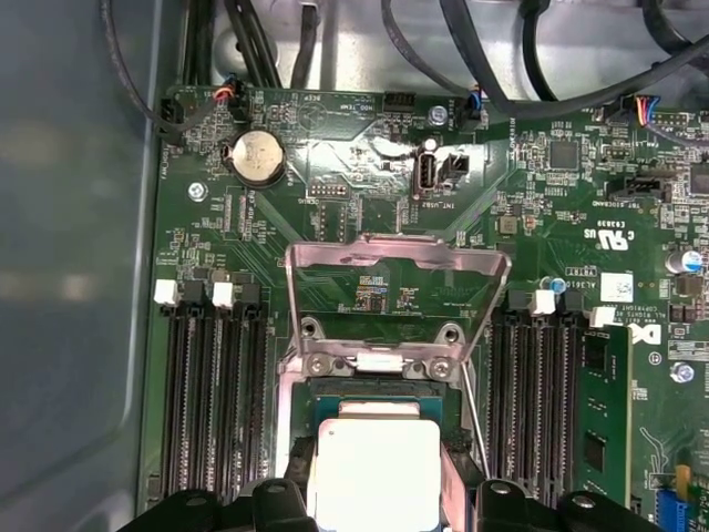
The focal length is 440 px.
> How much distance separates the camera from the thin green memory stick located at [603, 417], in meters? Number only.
0.152
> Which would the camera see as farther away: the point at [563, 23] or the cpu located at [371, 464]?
point at [563, 23]
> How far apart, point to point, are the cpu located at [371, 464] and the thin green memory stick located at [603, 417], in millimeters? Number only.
82
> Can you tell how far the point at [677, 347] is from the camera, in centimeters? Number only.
17.5
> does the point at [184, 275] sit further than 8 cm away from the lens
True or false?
true
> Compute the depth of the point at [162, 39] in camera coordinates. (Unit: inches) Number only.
6.9
